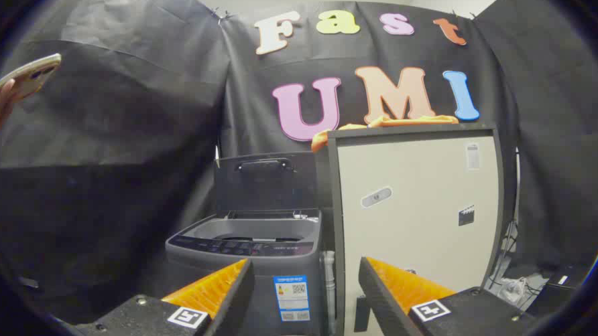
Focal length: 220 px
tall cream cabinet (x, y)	(416, 215)
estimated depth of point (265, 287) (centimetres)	36.4
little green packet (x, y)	not in view
